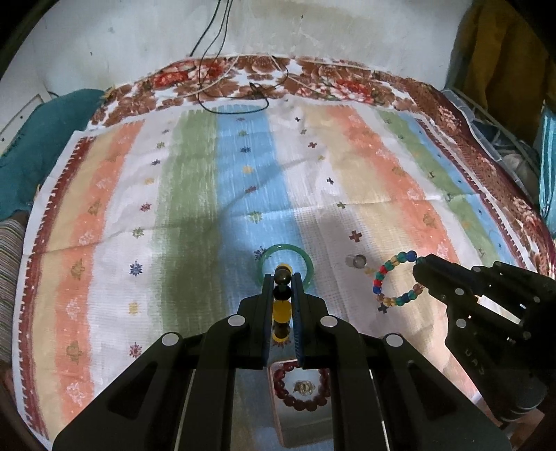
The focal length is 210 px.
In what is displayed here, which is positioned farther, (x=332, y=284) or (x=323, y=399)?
(x=332, y=284)

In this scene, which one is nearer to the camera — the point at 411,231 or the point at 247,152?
the point at 411,231

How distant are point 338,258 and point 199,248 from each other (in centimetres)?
19.5

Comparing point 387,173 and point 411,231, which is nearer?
point 411,231

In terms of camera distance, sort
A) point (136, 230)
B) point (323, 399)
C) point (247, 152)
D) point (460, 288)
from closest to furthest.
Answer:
point (460, 288), point (323, 399), point (136, 230), point (247, 152)

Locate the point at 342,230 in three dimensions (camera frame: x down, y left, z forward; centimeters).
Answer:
(0.3, -9.2, 31.8)

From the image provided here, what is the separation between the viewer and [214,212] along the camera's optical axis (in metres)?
0.318

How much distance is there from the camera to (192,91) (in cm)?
54.1

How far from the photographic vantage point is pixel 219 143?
41.3 cm

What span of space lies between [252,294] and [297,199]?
16.7cm

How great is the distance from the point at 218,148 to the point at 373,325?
1.371 ft

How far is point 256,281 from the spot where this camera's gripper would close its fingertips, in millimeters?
144

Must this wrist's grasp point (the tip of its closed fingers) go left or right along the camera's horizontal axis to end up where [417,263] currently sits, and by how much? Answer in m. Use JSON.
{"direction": "right", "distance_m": 0.106}

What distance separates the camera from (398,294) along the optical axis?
26.7 centimetres

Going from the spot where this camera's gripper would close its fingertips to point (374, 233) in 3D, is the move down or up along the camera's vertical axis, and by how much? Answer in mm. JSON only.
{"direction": "up", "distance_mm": 27}

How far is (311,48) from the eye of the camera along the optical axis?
63.5cm

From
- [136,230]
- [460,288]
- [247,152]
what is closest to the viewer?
[460,288]

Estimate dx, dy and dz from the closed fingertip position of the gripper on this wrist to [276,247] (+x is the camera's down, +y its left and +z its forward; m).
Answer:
(-0.009, 0.007, 0.164)

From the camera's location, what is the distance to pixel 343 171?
1.295 ft

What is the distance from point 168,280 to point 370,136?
55.7 centimetres

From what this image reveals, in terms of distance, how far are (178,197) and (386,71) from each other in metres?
1.069

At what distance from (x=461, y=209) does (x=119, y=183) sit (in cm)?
78.4

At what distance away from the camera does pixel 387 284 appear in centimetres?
27.5

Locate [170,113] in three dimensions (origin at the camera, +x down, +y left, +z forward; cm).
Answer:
(-32.6, 31.3, 47.9)

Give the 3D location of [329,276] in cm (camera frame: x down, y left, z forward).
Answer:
(6.4, -6.5, 27.7)

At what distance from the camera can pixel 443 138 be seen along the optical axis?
631 mm

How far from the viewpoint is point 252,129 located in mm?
446
